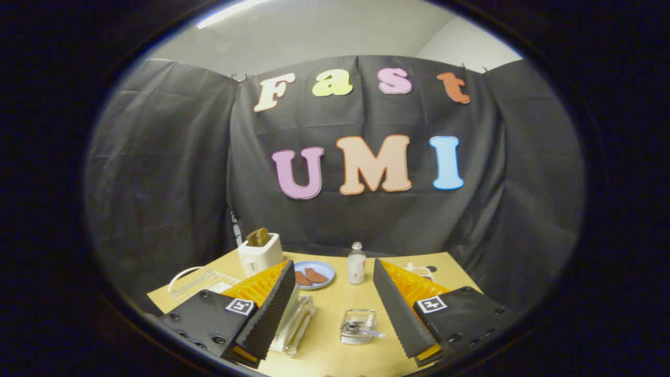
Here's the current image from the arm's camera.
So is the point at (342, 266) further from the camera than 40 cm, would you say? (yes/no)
yes
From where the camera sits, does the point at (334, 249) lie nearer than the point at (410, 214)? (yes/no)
no
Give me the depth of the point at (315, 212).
93.3 cm
